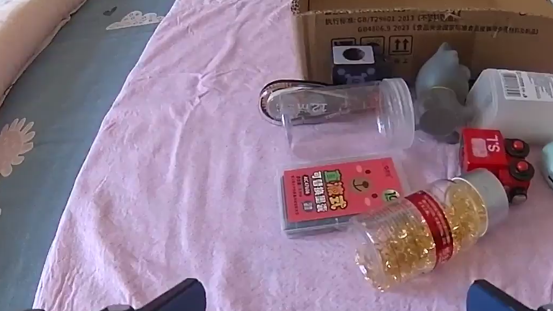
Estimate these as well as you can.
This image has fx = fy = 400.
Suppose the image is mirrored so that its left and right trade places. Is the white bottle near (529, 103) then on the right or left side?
left
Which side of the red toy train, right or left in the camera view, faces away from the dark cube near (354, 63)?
right
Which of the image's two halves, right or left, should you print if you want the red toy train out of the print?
left
